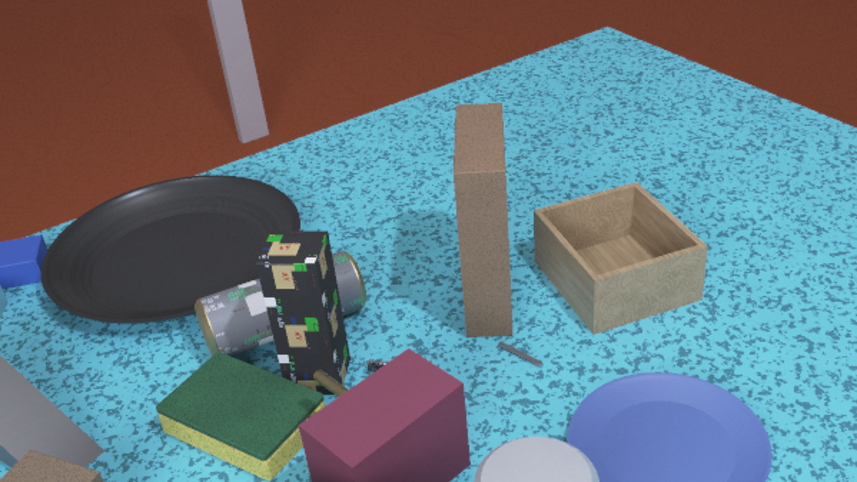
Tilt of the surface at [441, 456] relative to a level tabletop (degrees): 90
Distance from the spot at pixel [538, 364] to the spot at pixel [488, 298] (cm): 6.5
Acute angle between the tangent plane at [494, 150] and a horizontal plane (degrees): 0
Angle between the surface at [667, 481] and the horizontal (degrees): 0
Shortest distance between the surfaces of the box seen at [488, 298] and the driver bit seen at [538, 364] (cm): 0.9
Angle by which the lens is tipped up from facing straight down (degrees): 55
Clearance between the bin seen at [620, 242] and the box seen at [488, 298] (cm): 2.3
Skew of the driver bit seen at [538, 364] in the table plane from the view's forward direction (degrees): 44
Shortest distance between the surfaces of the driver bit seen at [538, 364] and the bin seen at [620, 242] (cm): 5.5
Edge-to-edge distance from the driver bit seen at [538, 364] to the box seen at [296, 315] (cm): 12.0
